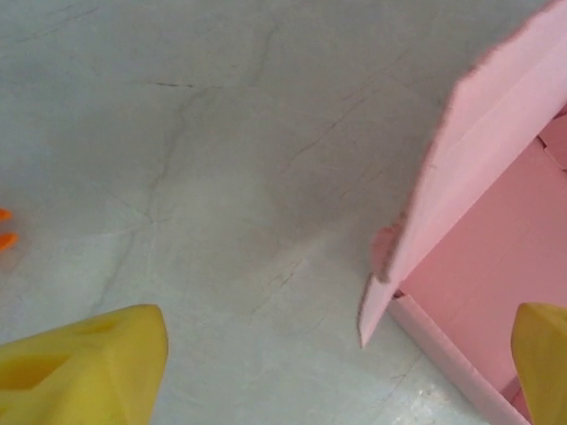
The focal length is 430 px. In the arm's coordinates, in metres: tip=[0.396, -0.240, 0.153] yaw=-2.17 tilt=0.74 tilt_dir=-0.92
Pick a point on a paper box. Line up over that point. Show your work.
Paper box: at (518, 263)
Spot straight below the gripper: (265, 297)
Error right in the picture ≈ 0.148 m
Error up in the picture ≈ 0.017 m
Picture right, in the arm's axes = (cos(yaw), sin(yaw)) = (cos(-2.17), sin(-2.17)) = (-0.564, -0.826)
Picture up, in the arm's axes = (-sin(yaw), cos(yaw)) = (0.826, -0.564)
Move = error right * picture right + error up * picture up = 0.148 * (-0.564, -0.826) + 0.017 * (0.826, -0.564) = (-0.069, -0.132) m
Target = tip + move = (0.396, -0.240) + (-0.069, -0.132) = (0.327, -0.372) m
Length of the move = sqrt((-0.069)^2 + (-0.132)^2) = 0.149 m
Lined up to begin with (within 0.02 m)? 0.149 >= 0.02, so no
